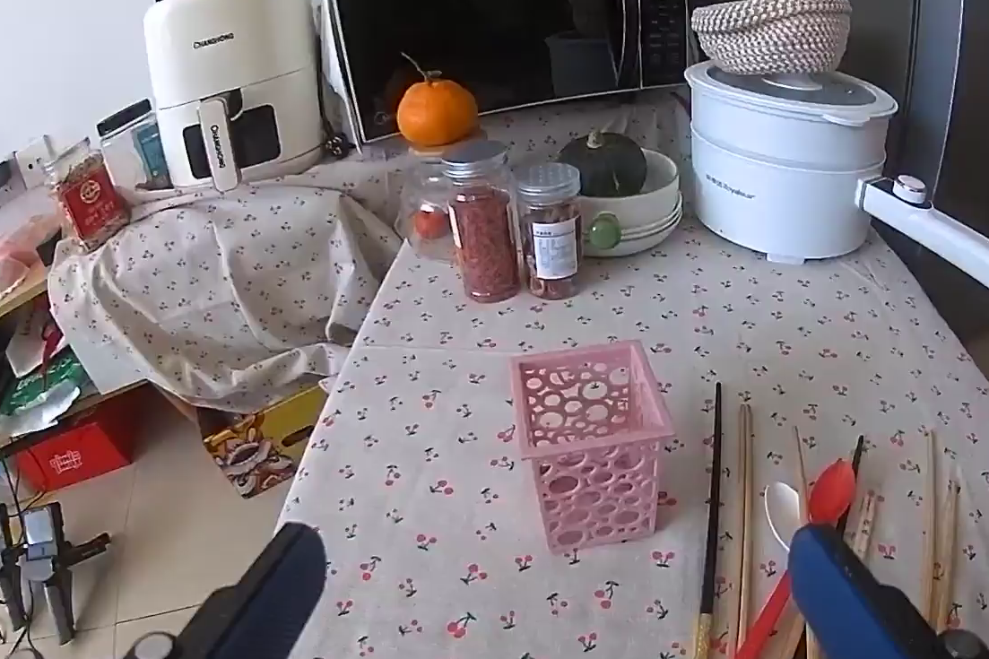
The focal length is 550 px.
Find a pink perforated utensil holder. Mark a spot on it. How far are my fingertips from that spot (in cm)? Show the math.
Where the fingertips would meet: at (553, 516), depth ≈ 13.1 cm
Pink perforated utensil holder: at (595, 421), depth ≈ 35.0 cm
Forward = object depth - fingertip depth = 35.0 - 13.1 = 21.9 cm
Right of the fingertips ≈ 2.7 cm
Down from the fingertips ≈ -0.4 cm
Total distance = sqrt(forward^2 + right^2 + down^2) = sqrt(21.9^2 + 2.7^2 + (-0.4)^2) = 22.1 cm
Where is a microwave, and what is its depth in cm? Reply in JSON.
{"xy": [521, 9], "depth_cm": 55.3}
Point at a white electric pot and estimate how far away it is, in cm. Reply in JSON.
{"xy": [790, 154], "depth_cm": 45.6}
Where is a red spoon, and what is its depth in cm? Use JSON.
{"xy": [829, 498], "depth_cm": 30.8}
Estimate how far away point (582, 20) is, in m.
0.58
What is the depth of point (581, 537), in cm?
32.3
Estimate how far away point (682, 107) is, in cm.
76.1
